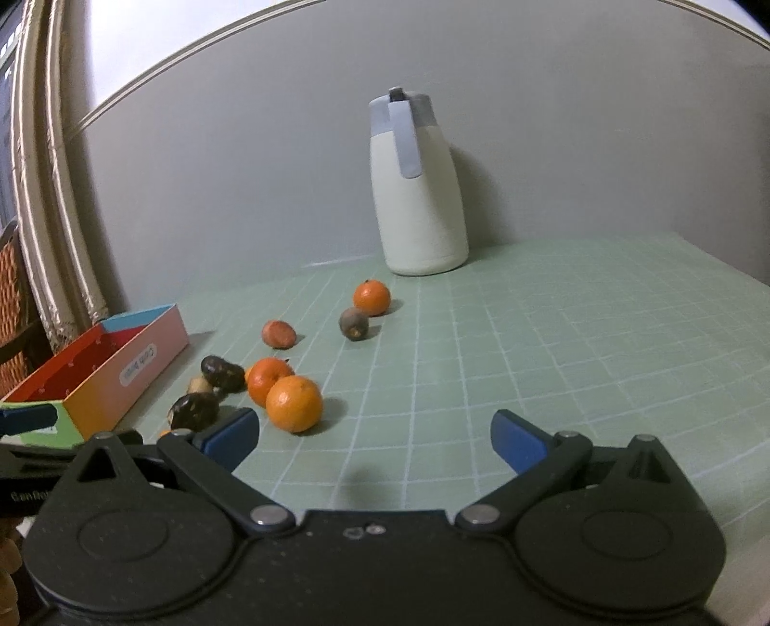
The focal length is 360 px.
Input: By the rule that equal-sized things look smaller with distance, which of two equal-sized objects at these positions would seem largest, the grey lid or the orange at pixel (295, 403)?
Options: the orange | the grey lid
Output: the orange
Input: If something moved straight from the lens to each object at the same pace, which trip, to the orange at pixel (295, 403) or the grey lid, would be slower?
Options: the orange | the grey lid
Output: the grey lid
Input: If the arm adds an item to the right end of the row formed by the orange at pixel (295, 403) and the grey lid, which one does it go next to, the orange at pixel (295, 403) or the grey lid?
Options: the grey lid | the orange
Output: the grey lid
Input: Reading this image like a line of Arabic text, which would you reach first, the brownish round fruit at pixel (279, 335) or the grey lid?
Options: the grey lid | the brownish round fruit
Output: the grey lid
